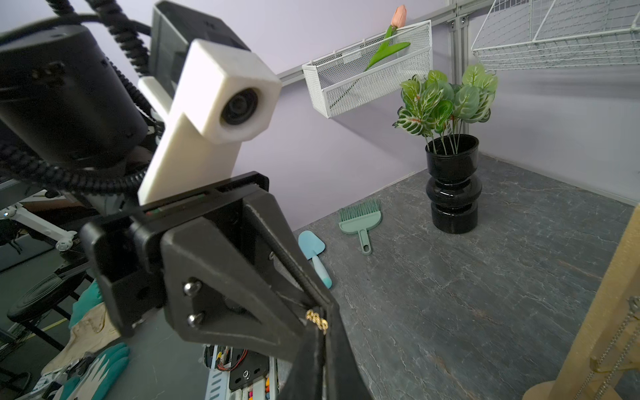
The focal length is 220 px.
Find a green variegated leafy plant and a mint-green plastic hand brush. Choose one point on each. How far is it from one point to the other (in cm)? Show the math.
Green variegated leafy plant: at (441, 104), depth ≈ 38.0 cm
Mint-green plastic hand brush: at (361, 217), depth ≈ 62.5 cm
Gap in the image plane ≈ 22.1 cm
Depth gap = 62.5 − 38.0 = 24.5 cm
Straight-line distance = √(gap in the image plane² + depth gap²) = √(22.1² + 24.5²) = 33.0 cm
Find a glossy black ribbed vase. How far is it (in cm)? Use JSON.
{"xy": [454, 188], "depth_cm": 44.2}
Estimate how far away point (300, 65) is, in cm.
56.1
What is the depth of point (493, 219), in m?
0.486
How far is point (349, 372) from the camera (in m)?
0.064
